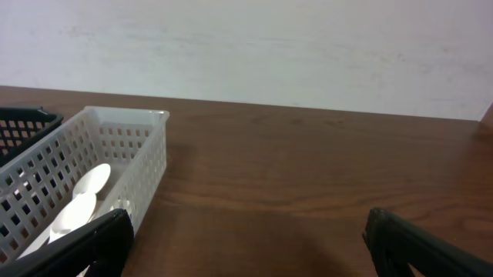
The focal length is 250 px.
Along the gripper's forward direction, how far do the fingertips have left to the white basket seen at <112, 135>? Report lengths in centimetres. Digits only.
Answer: 25.3
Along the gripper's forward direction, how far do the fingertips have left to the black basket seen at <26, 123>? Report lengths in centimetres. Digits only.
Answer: 24.0
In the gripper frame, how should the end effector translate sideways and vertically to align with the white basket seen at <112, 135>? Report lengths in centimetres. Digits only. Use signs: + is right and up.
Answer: (-19.2, -7.5)
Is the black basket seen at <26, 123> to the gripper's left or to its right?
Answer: left
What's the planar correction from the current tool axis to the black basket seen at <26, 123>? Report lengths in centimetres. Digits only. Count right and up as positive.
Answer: (-29.8, -5.1)
